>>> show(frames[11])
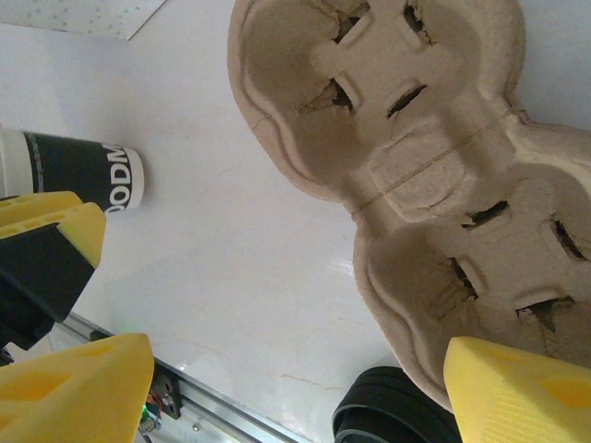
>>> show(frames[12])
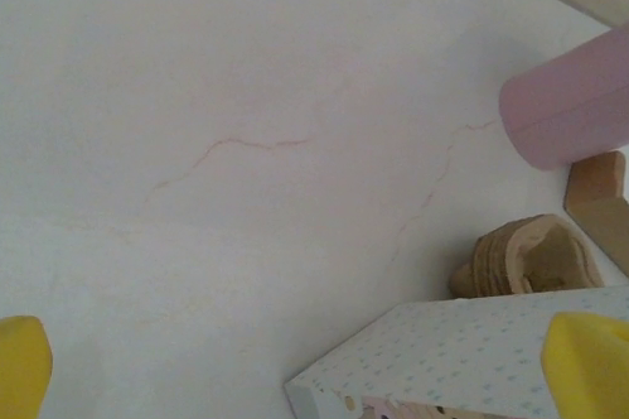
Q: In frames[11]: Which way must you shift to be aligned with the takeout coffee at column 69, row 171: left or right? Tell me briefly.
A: Left, I think.
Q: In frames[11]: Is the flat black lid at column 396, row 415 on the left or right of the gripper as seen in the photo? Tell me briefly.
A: Right, no doubt.
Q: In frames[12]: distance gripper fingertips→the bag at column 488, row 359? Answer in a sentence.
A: It measures 15.1 cm.
